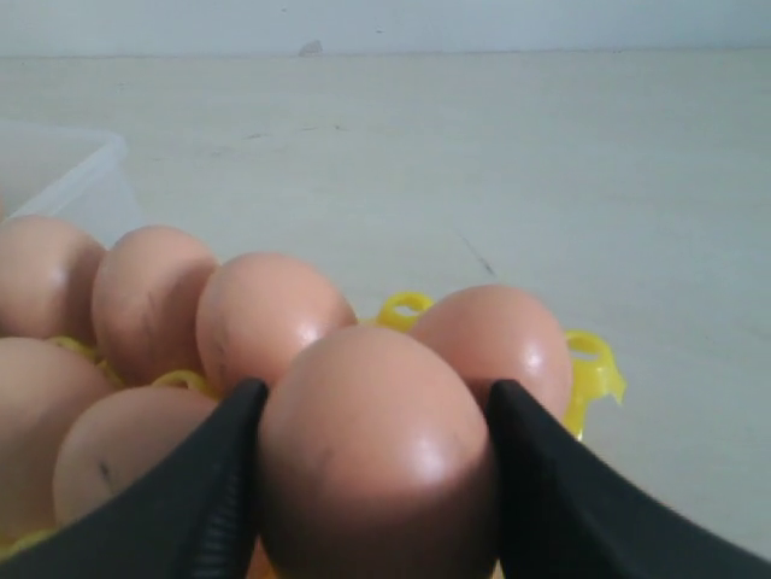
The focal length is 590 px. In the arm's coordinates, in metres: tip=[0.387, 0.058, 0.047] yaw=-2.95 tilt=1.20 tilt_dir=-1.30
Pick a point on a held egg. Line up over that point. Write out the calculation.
Held egg: at (374, 484)
Going straight down, the gripper lands at: (380, 420)
Offset right in the picture ≈ 0.004 m
Offset up in the picture ≈ -0.026 m
Picture right, in the arm's axes = (cos(yaw), sin(yaw)) = (cos(-2.95), sin(-2.95)) = (-0.982, -0.190)
Picture up, in the arm's axes = (-sin(yaw), cos(yaw)) = (0.190, -0.982)
Move = offset right * picture right + offset up * picture up = 0.004 * (-0.982, -0.190) + (-0.026) * (0.190, -0.982) = (-0.009, 0.025) m
Target = tip + move = (0.387, 0.058) + (-0.009, 0.025) = (0.378, 0.083) m
Distance to move = sqrt((-0.009)^2 + 0.025^2) = 0.027 m
Already lined up (within 0.02 m)? 0.027 >= 0.02, so no
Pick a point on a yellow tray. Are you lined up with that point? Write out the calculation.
Yellow tray: at (592, 367)
Going straight down, the gripper lands at: (380, 420)
Offset right in the picture ≈ 0.050 m
Offset up in the picture ≈ 0.027 m
Picture right, in the arm's axes = (cos(yaw), sin(yaw)) = (cos(-2.95), sin(-2.95)) = (-0.982, -0.190)
Picture up, in the arm's axes = (-sin(yaw), cos(yaw)) = (0.190, -0.982)
Move = offset right * picture right + offset up * picture up = 0.050 * (-0.982, -0.190) + 0.027 * (0.190, -0.982) = (-0.044, -0.036) m
Target = tip + move = (0.387, 0.058) + (-0.044, -0.036) = (0.343, 0.022) m
Distance to move = sqrt((-0.044)^2 + (-0.036)^2) = 0.057 m
Lined up (within 0.02 m)? 0.057 >= 0.02, so no
